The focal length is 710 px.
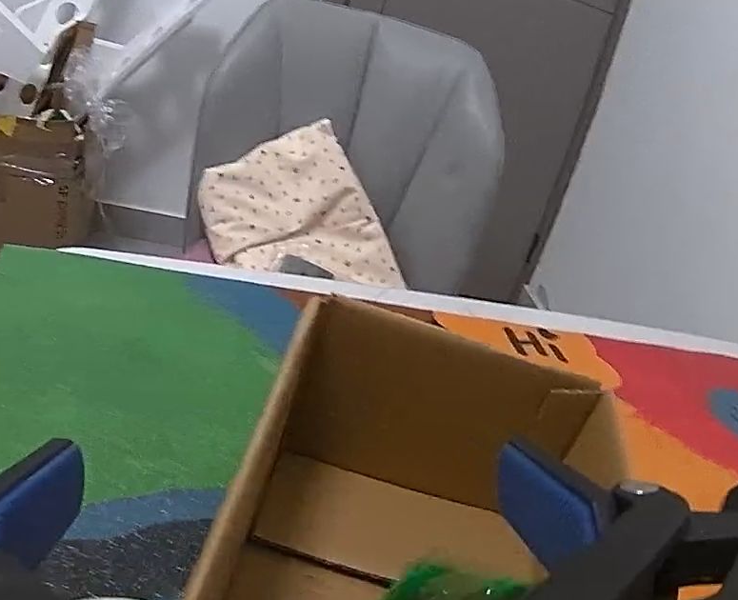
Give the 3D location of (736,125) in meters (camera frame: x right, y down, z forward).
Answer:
(0.845, -0.385, 1.431)

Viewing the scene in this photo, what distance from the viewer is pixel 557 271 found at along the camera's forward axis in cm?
216.8

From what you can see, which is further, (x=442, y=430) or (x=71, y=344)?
(x=71, y=344)

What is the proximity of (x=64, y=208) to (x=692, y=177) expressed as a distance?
1.540m

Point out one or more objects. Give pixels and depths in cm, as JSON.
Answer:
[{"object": "grey chair", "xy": [358, 117], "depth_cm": 113.0}, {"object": "mat", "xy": [101, 367], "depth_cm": 41.1}, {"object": "open cardboard box", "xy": [349, 367], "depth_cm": 35.7}]

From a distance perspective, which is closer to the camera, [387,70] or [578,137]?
[387,70]

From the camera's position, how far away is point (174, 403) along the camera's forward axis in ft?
1.326

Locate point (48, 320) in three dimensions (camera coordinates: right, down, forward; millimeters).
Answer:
(-210, 14, 435)

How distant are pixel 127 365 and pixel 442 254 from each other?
740 mm

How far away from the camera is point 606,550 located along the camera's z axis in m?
0.083

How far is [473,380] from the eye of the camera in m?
0.353

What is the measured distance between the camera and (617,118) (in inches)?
76.40

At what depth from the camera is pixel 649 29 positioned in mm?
1809

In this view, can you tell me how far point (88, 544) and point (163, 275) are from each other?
0.265 meters

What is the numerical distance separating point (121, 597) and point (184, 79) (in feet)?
5.877

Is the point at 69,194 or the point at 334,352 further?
the point at 69,194

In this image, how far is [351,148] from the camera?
3.741 feet

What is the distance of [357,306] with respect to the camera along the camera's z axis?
0.346 meters
